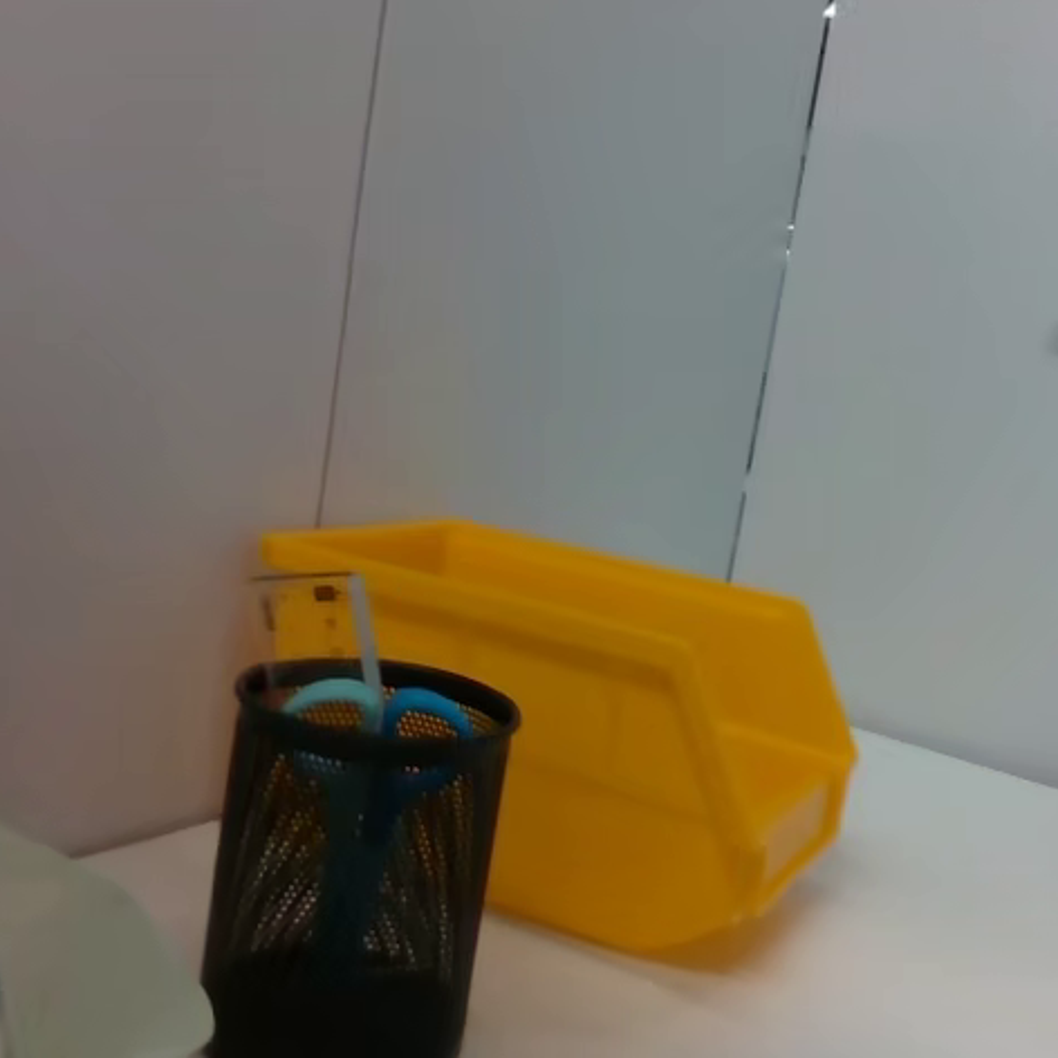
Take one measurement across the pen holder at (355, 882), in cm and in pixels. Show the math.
Real size ≈ 7.4 cm
Edge pixels: (221, 849), (486, 881)
Size in the image = √((486 - 221)² + (881 - 849)²) = 267 px
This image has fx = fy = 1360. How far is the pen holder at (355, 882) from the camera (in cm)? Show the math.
Depth = focal length × real size / size in the image = 1360 × 7.4 / 267 = 37.7 cm
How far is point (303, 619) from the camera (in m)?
0.360
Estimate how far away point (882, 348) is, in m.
0.878
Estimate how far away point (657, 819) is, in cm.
47.8
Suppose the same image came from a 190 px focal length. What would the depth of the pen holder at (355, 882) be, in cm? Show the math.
Depth = focal length × real size / size in the image = 190 × 7.4 / 267 = 5.3 cm
